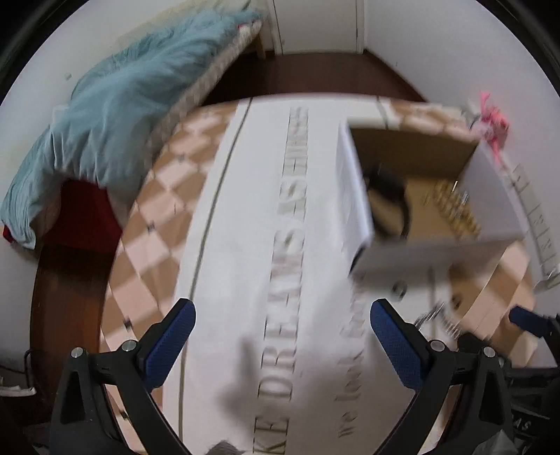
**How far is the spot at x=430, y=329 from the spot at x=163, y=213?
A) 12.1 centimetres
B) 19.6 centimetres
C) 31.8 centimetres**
C)

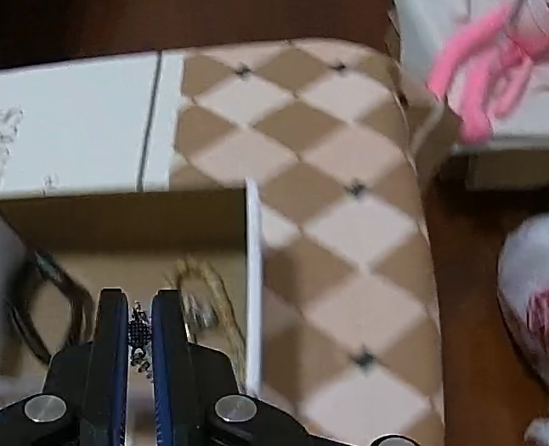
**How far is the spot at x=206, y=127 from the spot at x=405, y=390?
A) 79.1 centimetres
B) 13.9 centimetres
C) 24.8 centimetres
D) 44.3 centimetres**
C)

